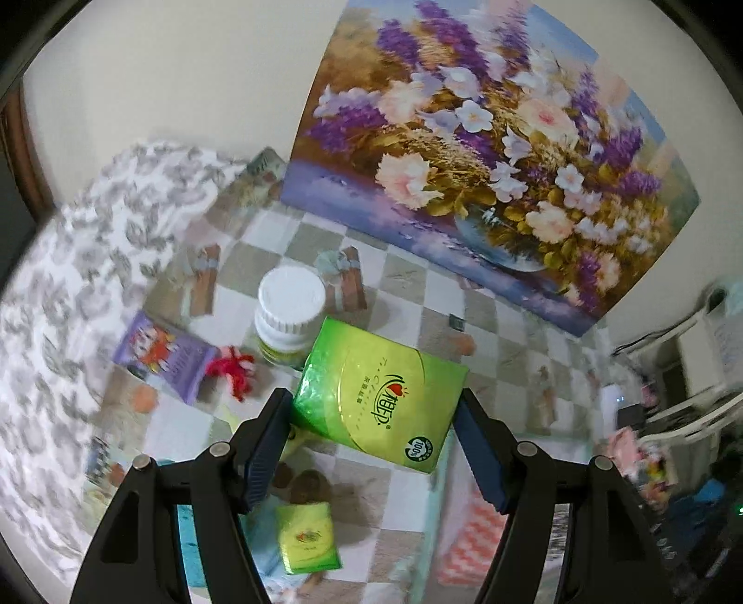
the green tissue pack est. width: 6.2 centimeters
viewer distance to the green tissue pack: 10.5 centimeters
